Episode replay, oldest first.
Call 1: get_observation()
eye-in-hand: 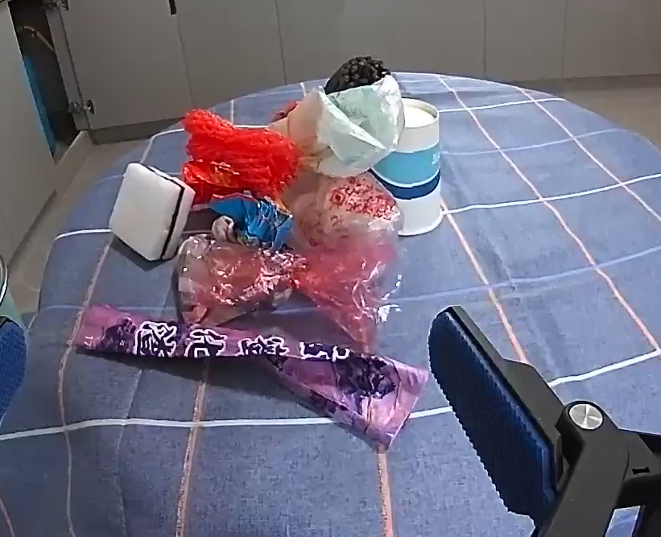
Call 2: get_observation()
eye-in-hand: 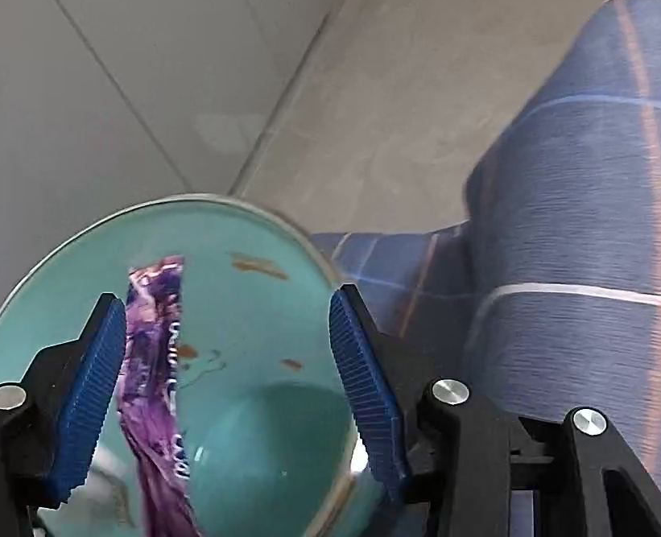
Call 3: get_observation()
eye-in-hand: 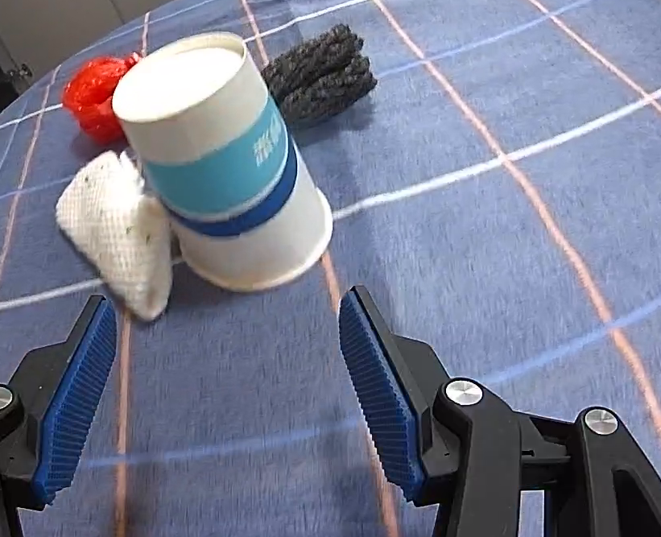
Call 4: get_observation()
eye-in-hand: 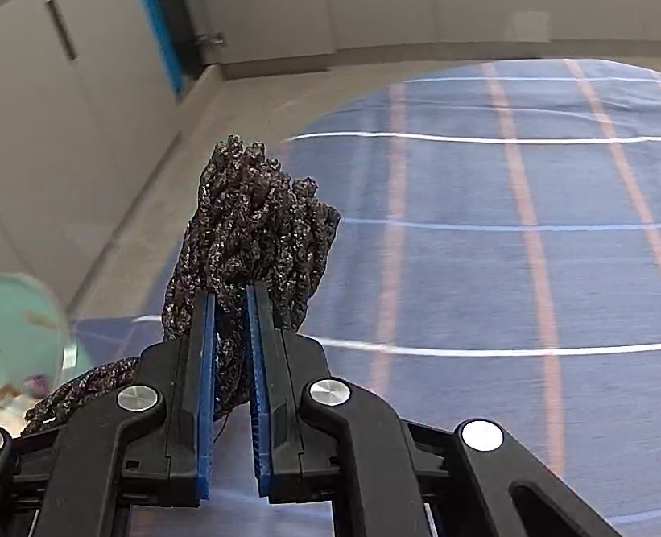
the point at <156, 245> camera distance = 123.5 cm
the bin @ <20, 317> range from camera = 37.8 cm
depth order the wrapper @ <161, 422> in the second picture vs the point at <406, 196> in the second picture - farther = The point at <406, 196> in the second picture
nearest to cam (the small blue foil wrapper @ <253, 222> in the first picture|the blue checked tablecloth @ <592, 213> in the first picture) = The small blue foil wrapper
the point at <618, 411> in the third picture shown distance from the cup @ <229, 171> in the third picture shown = 15.5 cm
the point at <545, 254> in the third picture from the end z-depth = 16.7 cm
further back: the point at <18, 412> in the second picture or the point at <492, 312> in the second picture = The point at <492, 312> in the second picture
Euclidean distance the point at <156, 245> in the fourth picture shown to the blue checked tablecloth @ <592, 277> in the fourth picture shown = 114.0 cm
